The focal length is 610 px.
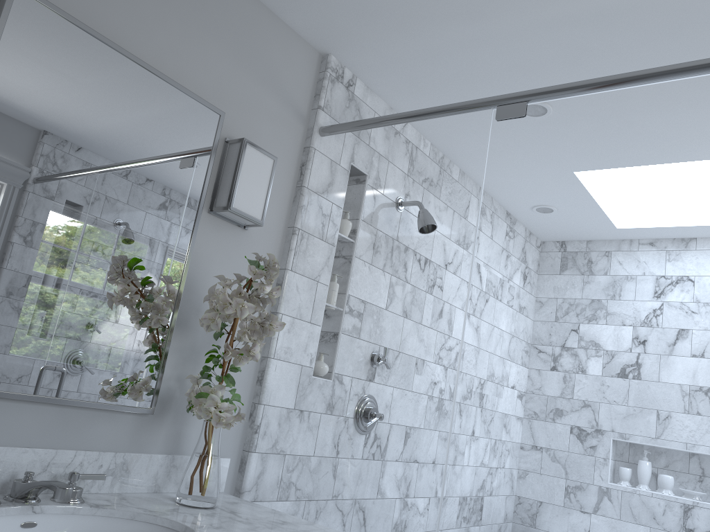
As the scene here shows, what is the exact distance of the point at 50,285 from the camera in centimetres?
156

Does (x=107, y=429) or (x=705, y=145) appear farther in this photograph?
(x=705, y=145)

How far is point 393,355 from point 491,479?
134 centimetres

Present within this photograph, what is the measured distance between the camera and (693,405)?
5.18 m

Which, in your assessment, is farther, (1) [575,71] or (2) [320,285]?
(2) [320,285]

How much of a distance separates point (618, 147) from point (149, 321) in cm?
521

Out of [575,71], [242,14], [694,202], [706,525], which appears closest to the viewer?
[242,14]

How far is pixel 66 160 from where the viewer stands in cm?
159

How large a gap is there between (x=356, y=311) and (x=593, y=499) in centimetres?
251

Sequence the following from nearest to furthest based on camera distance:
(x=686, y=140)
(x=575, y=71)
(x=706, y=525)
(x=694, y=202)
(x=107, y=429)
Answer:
(x=107, y=429)
(x=575, y=71)
(x=706, y=525)
(x=686, y=140)
(x=694, y=202)

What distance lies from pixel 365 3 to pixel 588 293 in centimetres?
490

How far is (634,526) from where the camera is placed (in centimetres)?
480

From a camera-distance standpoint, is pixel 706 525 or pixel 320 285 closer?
pixel 706 525

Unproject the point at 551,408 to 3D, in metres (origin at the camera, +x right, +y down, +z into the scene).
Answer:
(1.82, 1.32, 5.71)

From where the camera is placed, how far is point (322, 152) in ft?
21.3

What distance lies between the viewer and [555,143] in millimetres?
6041

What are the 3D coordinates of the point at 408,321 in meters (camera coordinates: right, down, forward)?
(0.49, 0.50, 5.55)

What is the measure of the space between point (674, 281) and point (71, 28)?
5795mm

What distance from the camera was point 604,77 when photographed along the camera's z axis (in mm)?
1739

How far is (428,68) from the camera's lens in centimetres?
241

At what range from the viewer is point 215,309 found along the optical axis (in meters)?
1.81

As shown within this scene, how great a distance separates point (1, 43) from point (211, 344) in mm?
1025

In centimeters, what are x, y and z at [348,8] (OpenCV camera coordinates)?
(-2, -90, 214)
